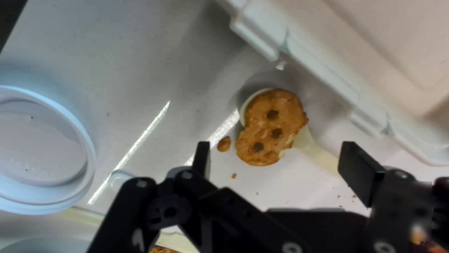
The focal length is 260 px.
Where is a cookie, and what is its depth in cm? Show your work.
Pixel: (272, 130)
Edge pixels: (245, 162), (292, 92)
Span in pixels = √((292 − 245)² + (162 − 92)²) = 84 px
Physical span ≈ 5.9 cm
Depth = focal length × physical span / span in pixels = 260 × 5.9 / 84 = 18.3 cm
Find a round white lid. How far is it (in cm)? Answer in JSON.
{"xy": [42, 151], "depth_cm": 17.8}
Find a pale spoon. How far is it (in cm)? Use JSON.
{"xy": [315, 153], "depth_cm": 19.4}
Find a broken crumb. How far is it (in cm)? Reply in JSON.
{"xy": [224, 144], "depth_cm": 18.5}
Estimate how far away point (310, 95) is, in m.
0.17
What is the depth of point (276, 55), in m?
0.13
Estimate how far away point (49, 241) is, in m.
0.22
